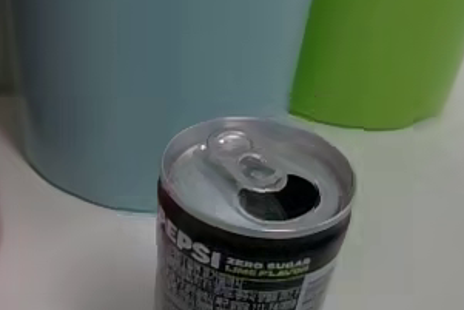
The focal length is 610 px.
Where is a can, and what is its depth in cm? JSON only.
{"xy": [248, 284], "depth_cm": 15.2}
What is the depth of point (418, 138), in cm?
38.8
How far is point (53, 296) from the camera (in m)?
0.26
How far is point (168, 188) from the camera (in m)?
0.15
